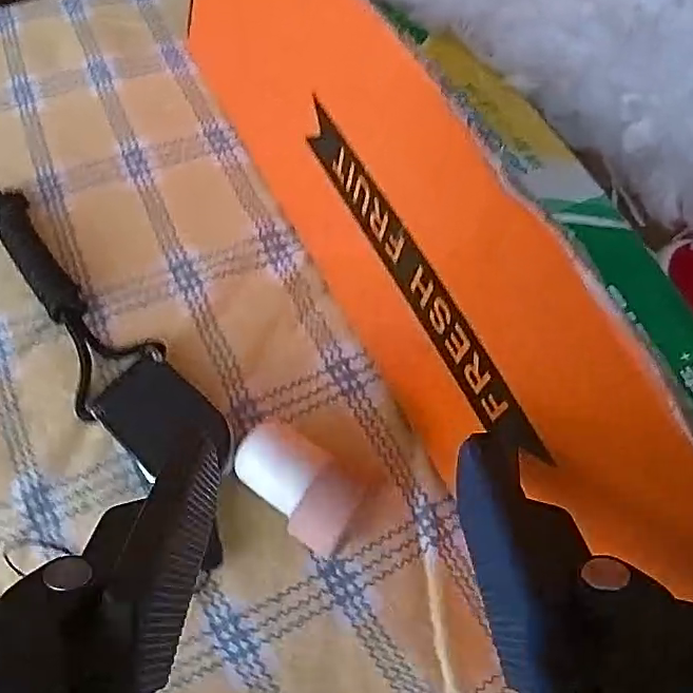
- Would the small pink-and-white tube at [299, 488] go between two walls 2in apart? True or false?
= True
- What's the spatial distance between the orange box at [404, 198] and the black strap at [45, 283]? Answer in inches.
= 3.9
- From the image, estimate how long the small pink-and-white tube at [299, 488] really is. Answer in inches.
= 1.3
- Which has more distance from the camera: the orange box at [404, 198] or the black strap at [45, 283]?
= black strap
